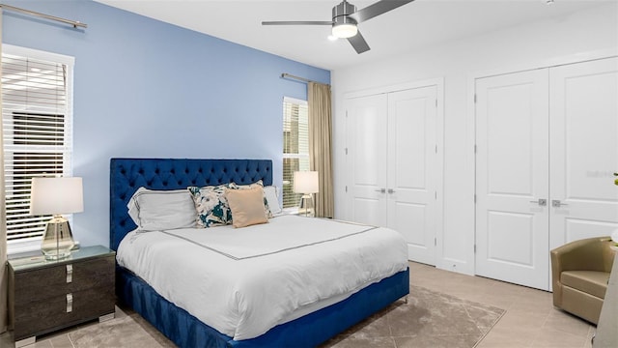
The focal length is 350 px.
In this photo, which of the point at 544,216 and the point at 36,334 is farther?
the point at 544,216

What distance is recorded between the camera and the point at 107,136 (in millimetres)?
3354

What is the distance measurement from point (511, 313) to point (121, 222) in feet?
12.1

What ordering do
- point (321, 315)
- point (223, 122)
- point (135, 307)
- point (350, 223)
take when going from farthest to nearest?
point (223, 122), point (350, 223), point (135, 307), point (321, 315)

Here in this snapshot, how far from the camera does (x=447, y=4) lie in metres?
3.32

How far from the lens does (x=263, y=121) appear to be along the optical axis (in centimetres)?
472

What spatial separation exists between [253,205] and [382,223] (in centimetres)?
224

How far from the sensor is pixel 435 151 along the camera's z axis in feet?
14.7

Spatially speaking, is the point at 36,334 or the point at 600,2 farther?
the point at 600,2

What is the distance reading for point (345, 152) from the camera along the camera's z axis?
5508 mm

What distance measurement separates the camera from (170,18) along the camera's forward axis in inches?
144

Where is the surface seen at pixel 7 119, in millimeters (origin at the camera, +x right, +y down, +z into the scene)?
(-2451, -443, 2842)

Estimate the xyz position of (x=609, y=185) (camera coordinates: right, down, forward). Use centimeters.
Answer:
(283, 10, 329)

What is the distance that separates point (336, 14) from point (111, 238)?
9.34ft

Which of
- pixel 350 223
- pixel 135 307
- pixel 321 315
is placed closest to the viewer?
pixel 321 315

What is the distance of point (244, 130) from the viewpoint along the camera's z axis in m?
4.52

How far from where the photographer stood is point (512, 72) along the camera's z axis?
386 cm

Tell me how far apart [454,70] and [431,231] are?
2052 millimetres

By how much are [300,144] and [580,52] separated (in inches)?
135

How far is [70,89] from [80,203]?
111 centimetres

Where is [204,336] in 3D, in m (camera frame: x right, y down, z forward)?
(-0.62, 0.97, 2.08)

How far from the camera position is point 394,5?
7.61ft

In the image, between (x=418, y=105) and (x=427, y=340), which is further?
(x=418, y=105)
